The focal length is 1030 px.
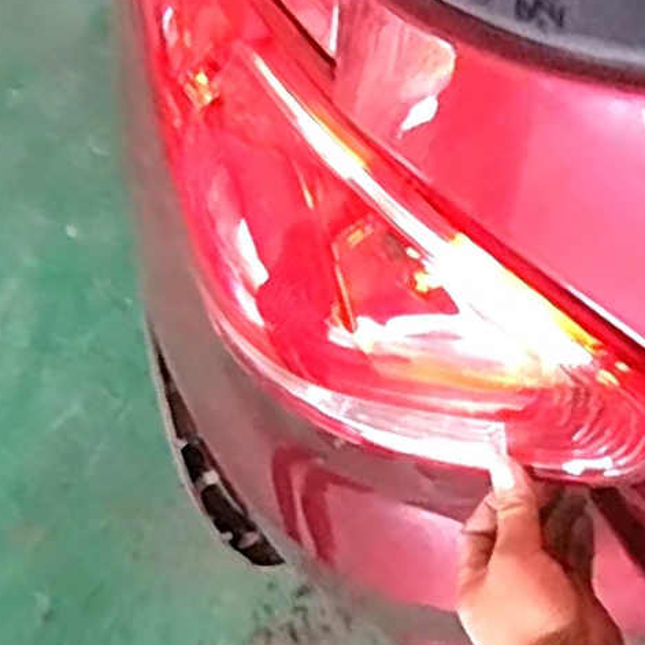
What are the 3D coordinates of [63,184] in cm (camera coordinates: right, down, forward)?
(-45.9, -24.8, 189.9)

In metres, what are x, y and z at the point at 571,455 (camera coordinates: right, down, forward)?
(0.148, 0.079, 0.599)

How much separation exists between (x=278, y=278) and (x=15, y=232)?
135.4 centimetres

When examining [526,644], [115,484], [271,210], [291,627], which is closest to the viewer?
[526,644]

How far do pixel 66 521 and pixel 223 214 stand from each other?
3.450 ft

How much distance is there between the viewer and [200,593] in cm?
145.6

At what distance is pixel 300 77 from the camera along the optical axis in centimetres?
56.4

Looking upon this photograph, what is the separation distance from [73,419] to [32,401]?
7.8 cm

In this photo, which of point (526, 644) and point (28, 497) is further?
point (28, 497)

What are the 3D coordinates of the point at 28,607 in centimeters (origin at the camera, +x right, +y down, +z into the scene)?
(-40.7, 39.8, 148.9)

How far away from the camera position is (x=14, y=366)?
1.681 m

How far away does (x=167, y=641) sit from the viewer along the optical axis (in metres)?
1.427

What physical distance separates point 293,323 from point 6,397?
117.3 centimetres

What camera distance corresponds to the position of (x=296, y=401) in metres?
0.649

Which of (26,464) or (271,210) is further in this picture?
(26,464)

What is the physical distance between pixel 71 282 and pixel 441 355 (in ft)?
3.989

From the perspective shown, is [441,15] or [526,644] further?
[526,644]

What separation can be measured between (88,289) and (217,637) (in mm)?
597

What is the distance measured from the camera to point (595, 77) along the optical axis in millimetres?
361

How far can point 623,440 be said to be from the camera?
22.42 inches

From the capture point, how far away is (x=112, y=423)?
1.612m

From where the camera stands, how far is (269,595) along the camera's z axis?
4.659 ft

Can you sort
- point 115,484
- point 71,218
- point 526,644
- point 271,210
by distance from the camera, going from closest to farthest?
point 526,644
point 271,210
point 115,484
point 71,218
